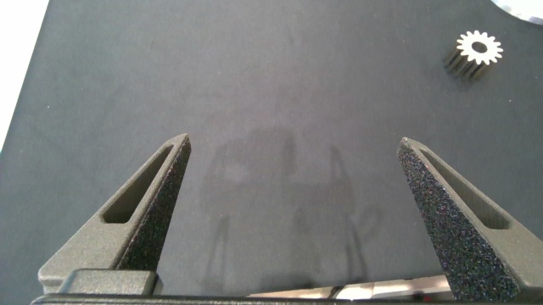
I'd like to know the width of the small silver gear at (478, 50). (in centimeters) 3.4cm
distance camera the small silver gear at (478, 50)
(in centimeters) 27.0cm
